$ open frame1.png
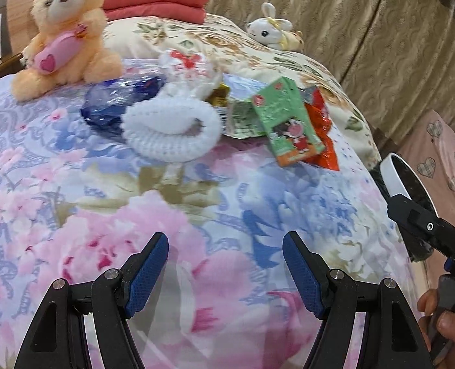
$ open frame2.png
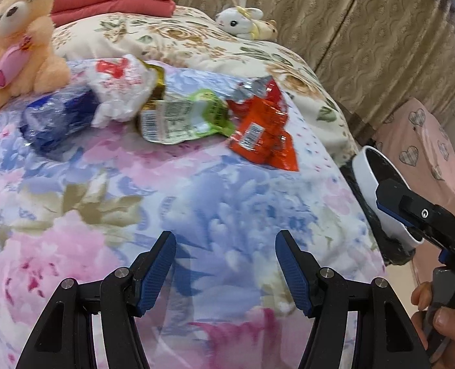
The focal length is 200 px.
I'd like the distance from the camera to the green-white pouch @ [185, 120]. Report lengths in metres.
0.197

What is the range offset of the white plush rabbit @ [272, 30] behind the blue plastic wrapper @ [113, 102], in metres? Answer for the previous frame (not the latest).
0.455

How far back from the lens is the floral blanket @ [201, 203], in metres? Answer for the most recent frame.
0.160

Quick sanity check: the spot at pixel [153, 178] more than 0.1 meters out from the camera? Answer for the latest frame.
Yes

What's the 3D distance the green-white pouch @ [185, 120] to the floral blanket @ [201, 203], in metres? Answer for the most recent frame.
0.092

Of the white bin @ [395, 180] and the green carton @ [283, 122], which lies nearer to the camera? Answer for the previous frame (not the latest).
green carton

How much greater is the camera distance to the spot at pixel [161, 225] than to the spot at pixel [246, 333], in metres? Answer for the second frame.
0.035

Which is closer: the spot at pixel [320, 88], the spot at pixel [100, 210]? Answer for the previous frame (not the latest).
spot at pixel [100, 210]

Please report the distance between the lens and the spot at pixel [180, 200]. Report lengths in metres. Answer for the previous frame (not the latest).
0.150

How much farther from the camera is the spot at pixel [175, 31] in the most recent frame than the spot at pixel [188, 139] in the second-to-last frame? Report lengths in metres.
0.267

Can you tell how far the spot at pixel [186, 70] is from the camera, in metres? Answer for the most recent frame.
0.317

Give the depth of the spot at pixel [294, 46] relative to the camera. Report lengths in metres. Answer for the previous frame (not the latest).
0.731

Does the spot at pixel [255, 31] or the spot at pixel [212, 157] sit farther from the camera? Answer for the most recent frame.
spot at pixel [255, 31]

